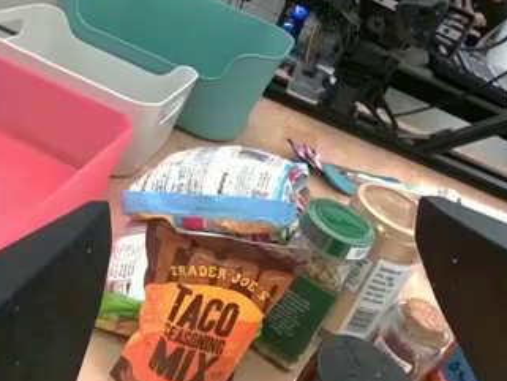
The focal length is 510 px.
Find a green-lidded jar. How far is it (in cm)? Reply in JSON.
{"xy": [332, 239], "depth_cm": 28.9}
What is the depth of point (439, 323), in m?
0.335
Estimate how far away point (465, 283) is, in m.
0.089
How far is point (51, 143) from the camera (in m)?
0.440
